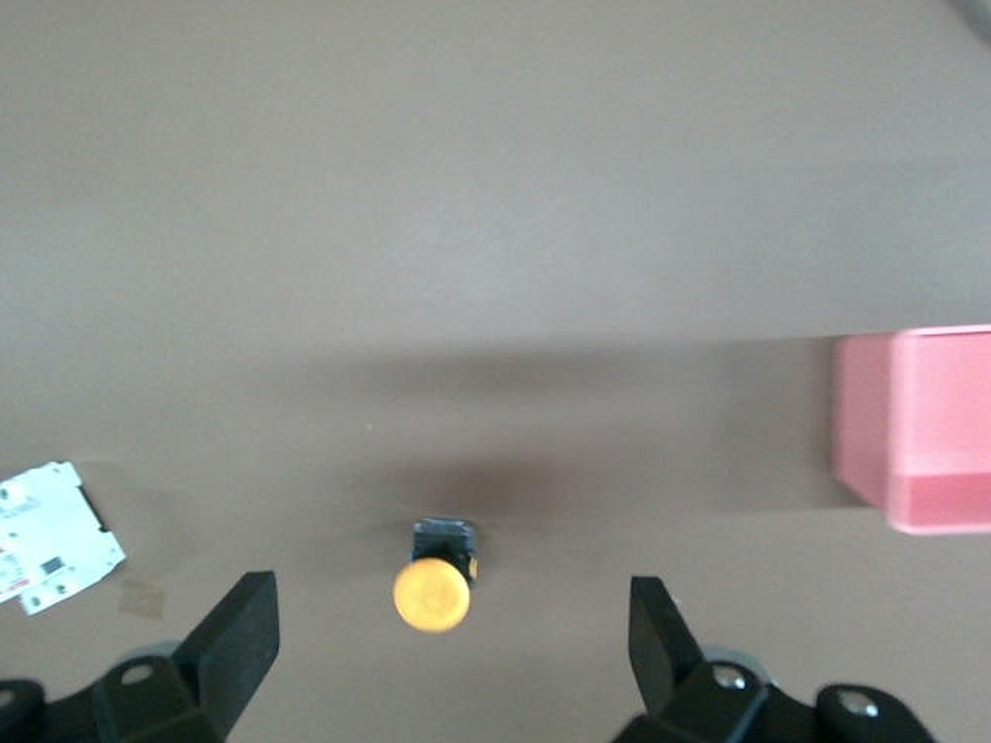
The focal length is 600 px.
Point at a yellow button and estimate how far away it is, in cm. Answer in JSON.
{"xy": [431, 595], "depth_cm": 30.8}
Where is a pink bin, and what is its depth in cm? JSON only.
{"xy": [900, 367], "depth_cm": 31.0}
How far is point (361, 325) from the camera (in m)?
0.38
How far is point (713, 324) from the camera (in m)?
0.38
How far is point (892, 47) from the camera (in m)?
0.36
